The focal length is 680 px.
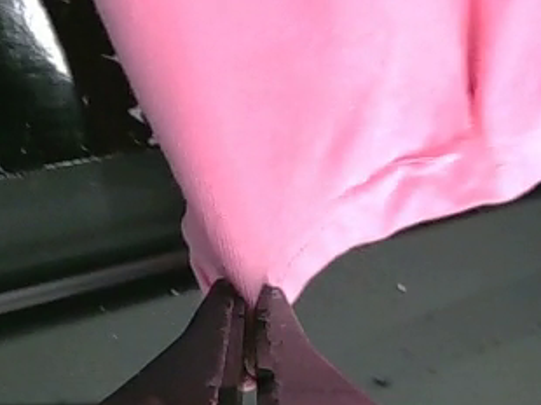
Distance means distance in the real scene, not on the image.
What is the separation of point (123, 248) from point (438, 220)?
10.8 centimetres

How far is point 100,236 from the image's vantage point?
7.14 inches

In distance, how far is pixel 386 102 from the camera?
18.4 cm

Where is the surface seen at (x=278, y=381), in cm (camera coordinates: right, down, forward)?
(0.1, 2.4, 9.2)

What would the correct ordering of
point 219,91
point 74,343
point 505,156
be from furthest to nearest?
point 505,156, point 74,343, point 219,91

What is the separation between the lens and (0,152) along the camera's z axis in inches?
6.25

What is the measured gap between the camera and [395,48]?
0.182 metres

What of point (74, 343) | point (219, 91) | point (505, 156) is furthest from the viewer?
point (505, 156)

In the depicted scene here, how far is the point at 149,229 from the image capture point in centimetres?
18.8

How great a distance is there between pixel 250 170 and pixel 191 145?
16 millimetres

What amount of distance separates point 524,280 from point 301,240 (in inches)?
5.20

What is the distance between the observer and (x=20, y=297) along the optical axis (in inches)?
6.94

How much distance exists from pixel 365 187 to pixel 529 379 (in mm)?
156

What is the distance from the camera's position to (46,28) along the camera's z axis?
15.3 centimetres

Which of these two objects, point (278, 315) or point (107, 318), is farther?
point (107, 318)

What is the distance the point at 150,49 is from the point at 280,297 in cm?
6.0

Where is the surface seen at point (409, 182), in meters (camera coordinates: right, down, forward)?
(0.039, -0.006, 0.193)

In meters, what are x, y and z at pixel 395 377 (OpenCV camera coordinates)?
(0.046, 0.065, 0.249)

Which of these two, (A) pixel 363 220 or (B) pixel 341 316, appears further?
(B) pixel 341 316

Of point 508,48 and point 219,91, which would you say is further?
point 508,48

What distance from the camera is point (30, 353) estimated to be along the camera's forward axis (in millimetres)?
180

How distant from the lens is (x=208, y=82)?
0.155 metres

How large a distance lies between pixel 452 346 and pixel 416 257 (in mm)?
48
